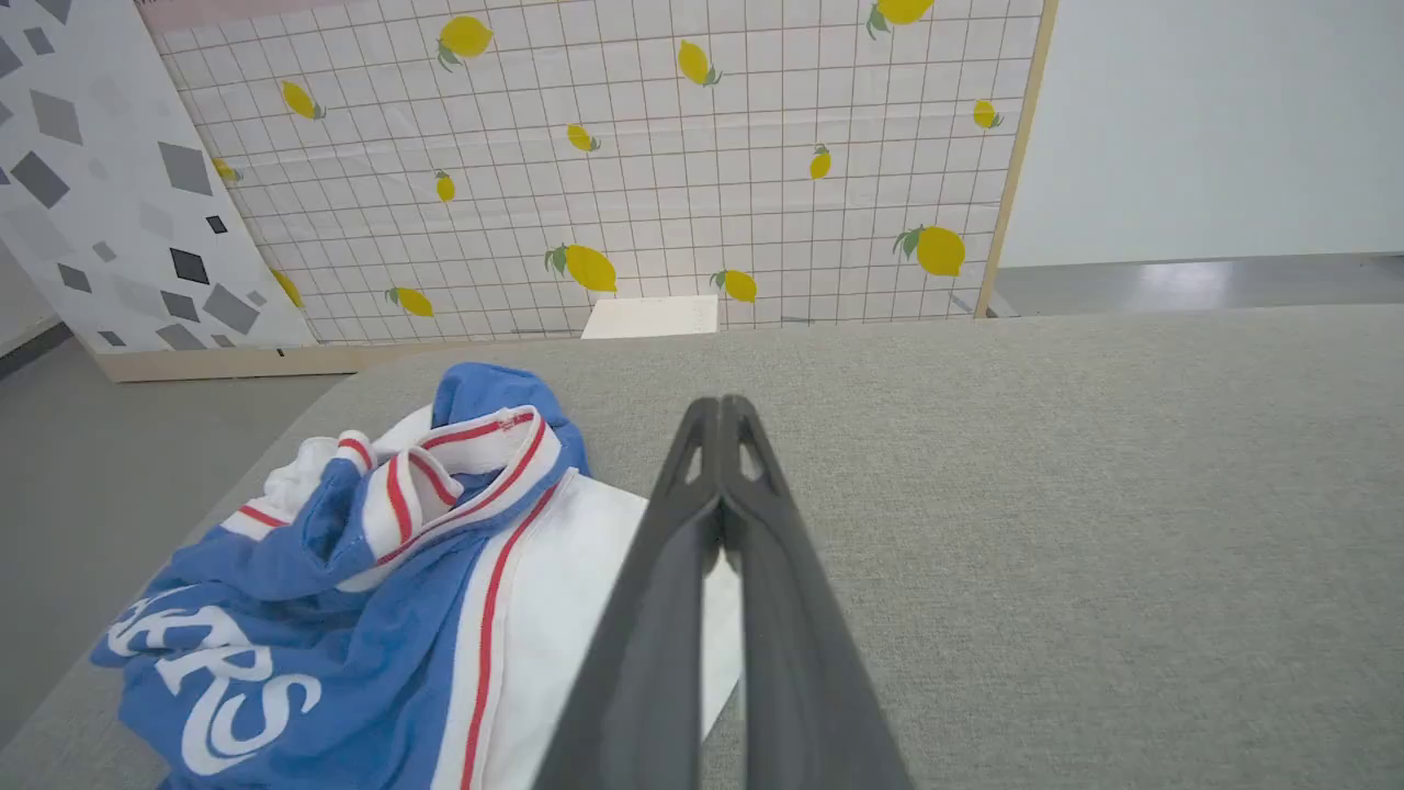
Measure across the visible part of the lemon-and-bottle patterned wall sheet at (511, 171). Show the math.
True size: about 126.9 cm
Opposite edges: (217, 171), (1007, 171)
Apparent size = 1007 - 217 = 790 px
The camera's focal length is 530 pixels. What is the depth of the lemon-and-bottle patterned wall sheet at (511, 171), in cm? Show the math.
Depth = focal length * true size / apparent size = 530 * 126.9 / 790 = 85.1 cm
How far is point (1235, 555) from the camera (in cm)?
22.5
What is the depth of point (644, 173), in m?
0.83
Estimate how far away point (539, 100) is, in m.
0.78
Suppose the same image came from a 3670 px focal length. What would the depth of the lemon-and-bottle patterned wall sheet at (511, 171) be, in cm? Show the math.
Depth = focal length * true size / apparent size = 3670 * 126.9 / 790 = 589.5 cm
